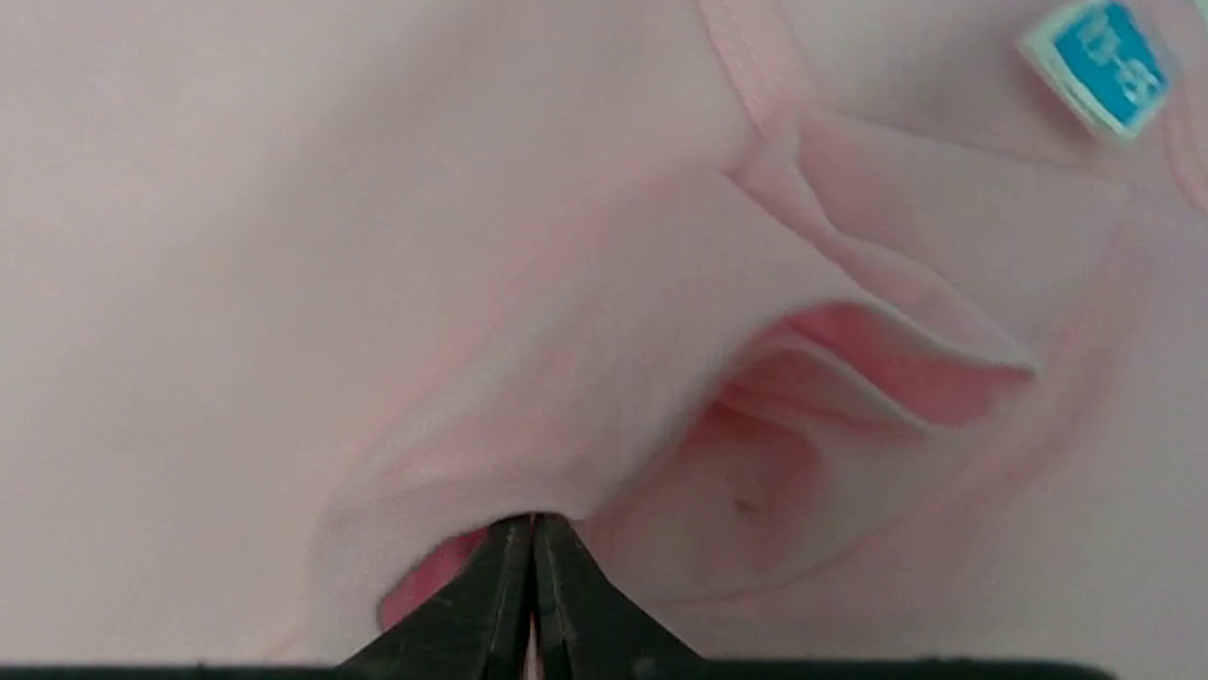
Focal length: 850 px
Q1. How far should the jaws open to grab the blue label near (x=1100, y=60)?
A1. Approximately 29 millimetres.

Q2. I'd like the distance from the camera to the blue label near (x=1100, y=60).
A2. Estimated at 173 millimetres.

